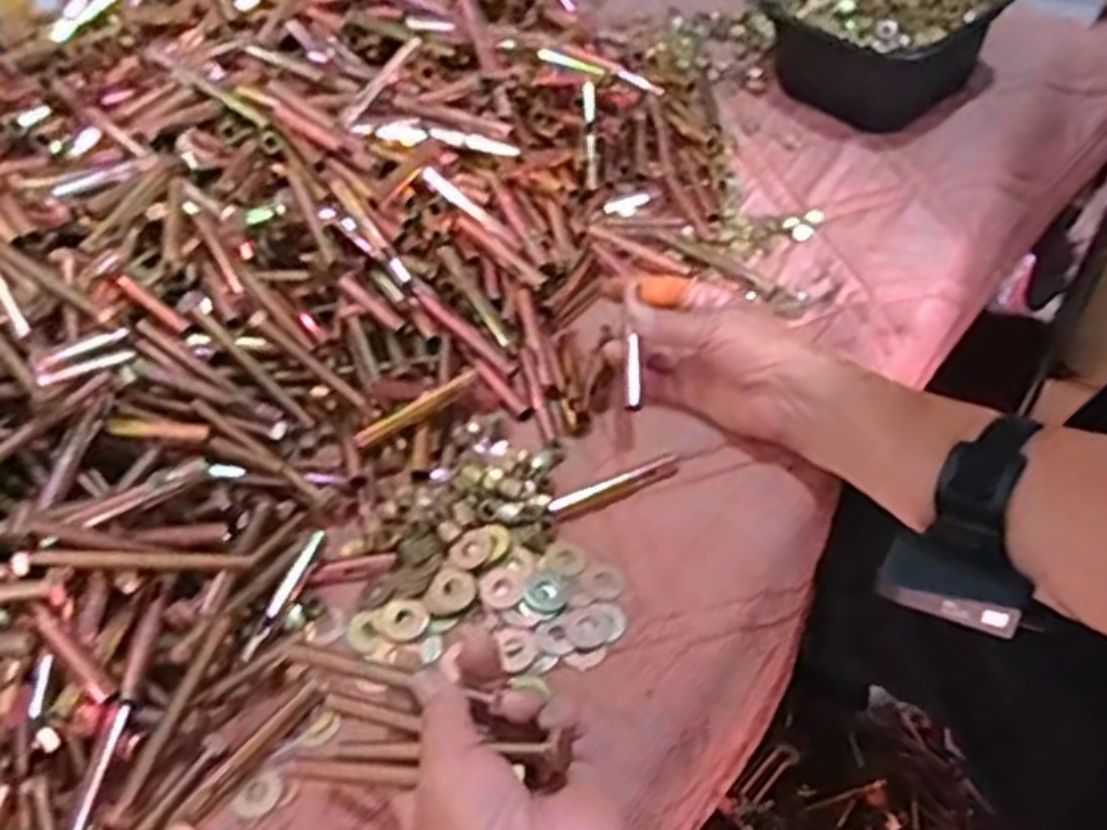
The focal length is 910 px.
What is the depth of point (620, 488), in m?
0.536
